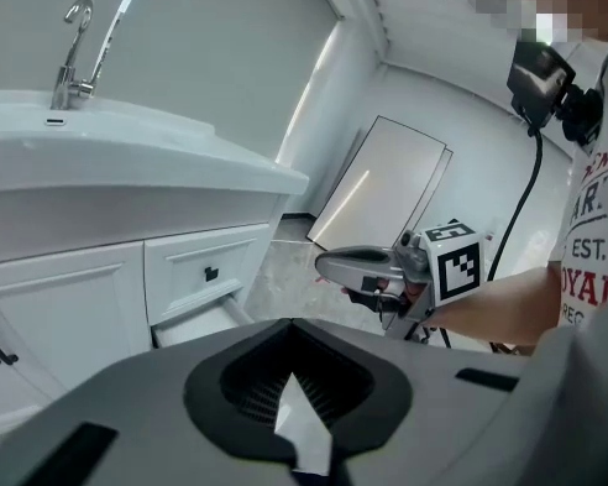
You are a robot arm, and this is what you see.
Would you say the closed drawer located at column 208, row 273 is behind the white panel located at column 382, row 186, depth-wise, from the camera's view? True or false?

false

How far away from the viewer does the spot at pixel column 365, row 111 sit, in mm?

2370 millimeters

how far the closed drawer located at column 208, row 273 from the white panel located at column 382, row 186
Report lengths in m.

2.153 meters

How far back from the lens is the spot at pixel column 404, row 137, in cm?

196.2 centimeters

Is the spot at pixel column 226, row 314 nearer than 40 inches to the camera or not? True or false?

true

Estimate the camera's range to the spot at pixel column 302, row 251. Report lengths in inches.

77.9 inches

